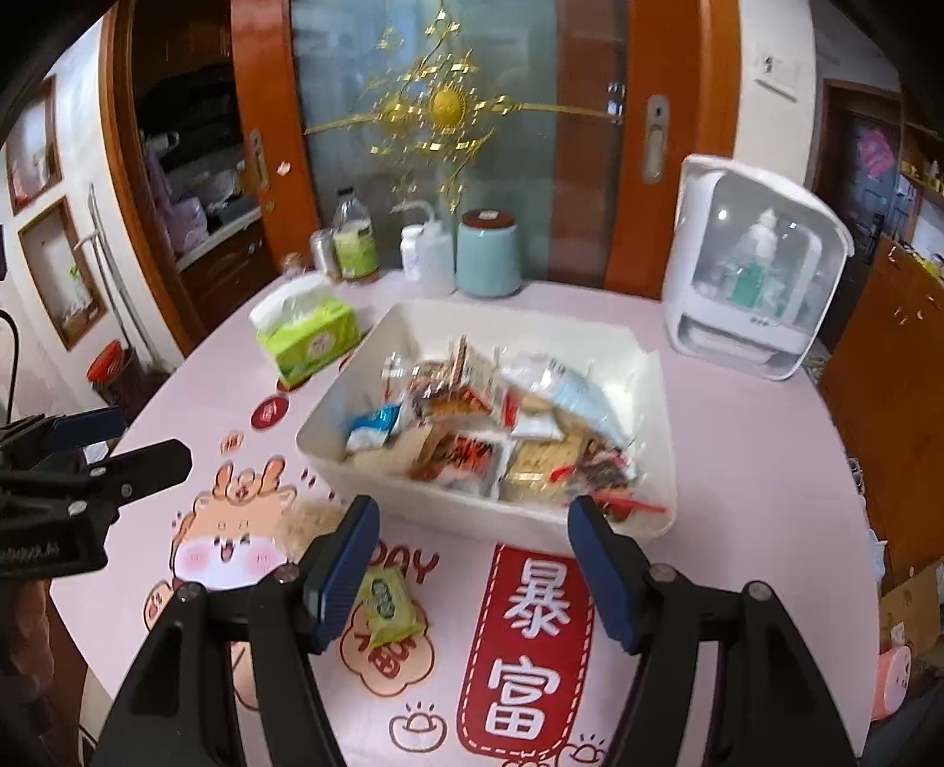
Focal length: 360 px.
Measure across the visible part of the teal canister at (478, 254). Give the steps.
Real size ≈ 10.0 cm
Edge pixels: (456, 256), (518, 251)
Size in pixels = √((518 − 456)² + (256 − 251)²) = 62 px
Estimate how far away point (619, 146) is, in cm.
44.9
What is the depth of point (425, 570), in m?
0.29
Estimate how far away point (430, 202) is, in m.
0.61
